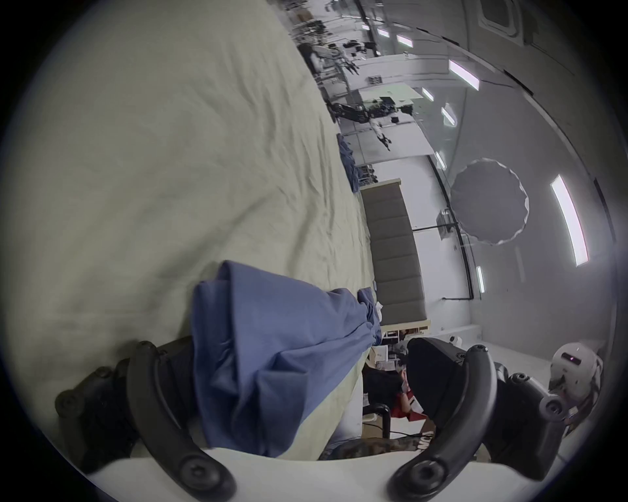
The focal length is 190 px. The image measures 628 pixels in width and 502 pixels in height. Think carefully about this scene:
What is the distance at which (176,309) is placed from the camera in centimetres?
6.5

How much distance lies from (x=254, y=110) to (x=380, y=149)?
3349 mm

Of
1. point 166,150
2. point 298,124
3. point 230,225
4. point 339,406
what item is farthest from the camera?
point 298,124

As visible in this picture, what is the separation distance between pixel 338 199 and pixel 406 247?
3.274ft

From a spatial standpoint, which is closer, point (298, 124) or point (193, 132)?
point (193, 132)

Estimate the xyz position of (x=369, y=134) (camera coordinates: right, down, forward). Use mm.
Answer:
(1077, -2261, 3022)

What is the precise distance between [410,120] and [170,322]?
427.1cm

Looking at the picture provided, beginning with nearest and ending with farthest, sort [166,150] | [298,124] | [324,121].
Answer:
[166,150]
[298,124]
[324,121]

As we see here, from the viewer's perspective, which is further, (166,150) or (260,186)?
(260,186)

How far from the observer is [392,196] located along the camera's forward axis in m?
1.381

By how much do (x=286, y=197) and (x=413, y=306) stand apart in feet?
4.261

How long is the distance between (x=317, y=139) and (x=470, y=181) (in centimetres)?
176.7

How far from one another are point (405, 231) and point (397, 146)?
232.2cm

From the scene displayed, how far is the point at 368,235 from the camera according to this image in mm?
1300

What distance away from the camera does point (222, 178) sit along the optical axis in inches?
4.08

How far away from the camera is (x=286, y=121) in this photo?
220mm

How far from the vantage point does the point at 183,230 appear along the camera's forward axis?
0.075 meters

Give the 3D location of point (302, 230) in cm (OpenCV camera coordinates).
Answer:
(-1.3, -2.4, 21.2)

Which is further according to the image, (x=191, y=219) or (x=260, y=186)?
(x=260, y=186)

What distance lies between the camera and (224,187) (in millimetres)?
104

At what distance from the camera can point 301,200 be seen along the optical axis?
22.6 centimetres

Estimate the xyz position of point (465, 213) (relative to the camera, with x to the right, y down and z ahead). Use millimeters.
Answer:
(1407, -357, 1330)

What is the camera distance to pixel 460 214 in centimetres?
136.8
